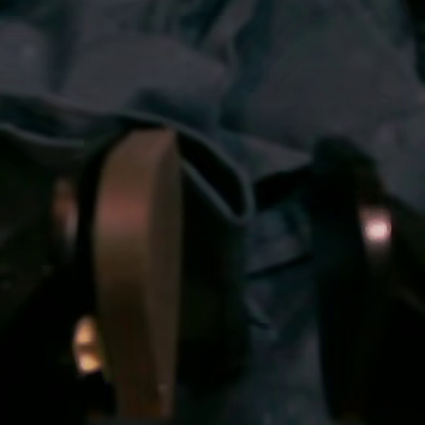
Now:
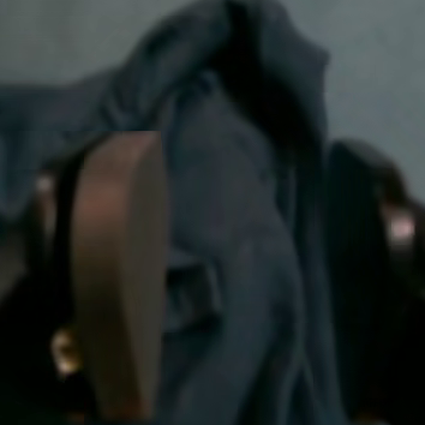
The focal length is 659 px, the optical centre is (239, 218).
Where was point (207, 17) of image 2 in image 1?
out of view
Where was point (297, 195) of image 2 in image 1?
out of view
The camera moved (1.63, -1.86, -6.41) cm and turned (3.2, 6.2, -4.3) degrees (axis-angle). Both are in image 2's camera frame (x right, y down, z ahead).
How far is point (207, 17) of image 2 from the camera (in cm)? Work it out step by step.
Match in image 1: out of view, so can't triangulate
Depth by eye ~ 23.3 cm
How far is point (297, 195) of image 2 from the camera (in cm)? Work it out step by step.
Match in image 1: out of view, so can't triangulate
Depth by eye ~ 23.5 cm
